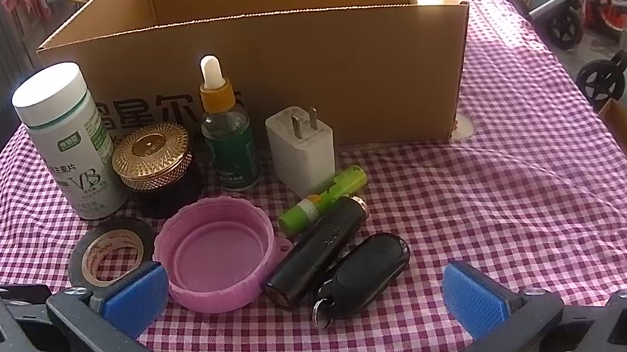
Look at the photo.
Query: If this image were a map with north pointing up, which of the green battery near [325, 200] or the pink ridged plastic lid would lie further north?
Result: The green battery
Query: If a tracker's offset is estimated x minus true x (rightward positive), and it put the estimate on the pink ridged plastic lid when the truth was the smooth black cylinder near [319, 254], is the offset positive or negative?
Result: Negative
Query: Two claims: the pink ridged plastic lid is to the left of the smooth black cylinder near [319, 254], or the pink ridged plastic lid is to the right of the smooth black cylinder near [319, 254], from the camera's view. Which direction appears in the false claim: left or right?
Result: Right
